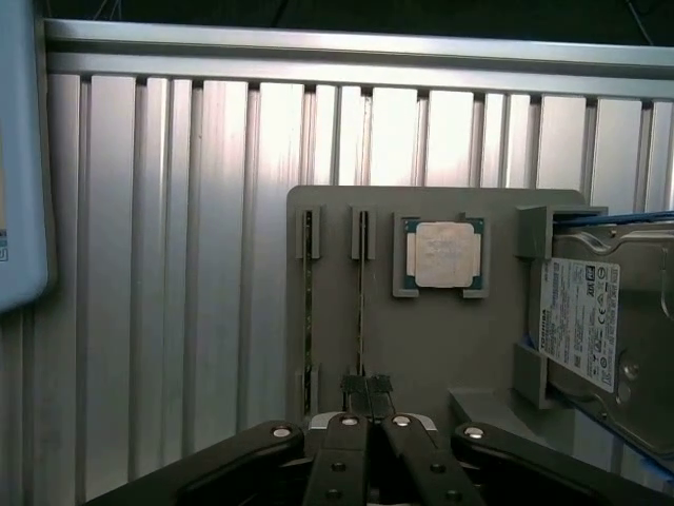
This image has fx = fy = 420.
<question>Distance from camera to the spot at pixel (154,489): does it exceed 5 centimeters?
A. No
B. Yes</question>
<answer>B</answer>
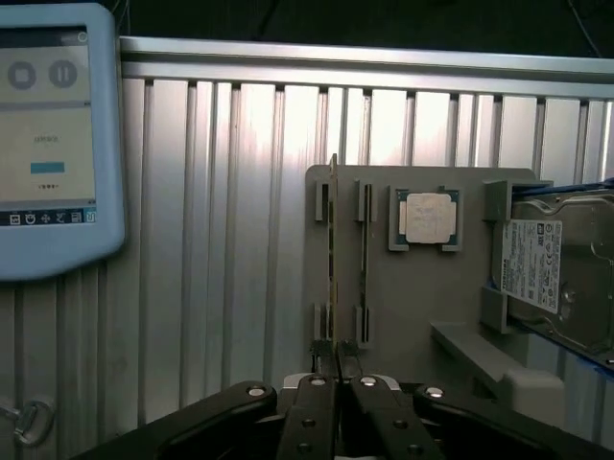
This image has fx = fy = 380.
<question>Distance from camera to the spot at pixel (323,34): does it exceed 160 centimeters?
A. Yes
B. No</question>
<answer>B</answer>
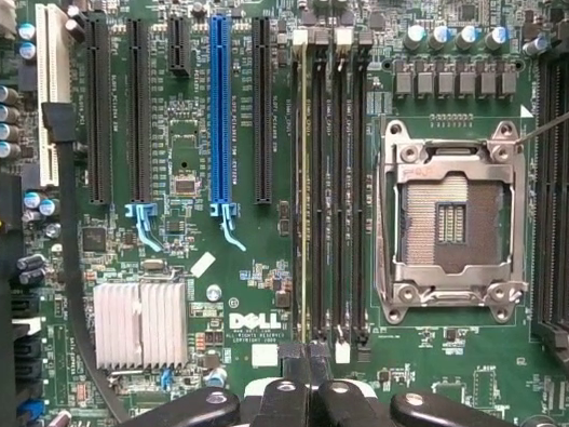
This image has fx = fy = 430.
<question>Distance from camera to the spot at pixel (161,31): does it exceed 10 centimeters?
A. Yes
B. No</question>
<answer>A</answer>
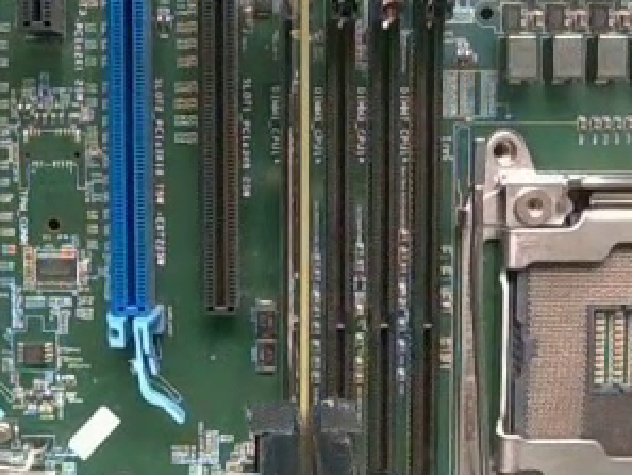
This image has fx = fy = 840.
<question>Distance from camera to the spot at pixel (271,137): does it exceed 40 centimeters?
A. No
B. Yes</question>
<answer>A</answer>
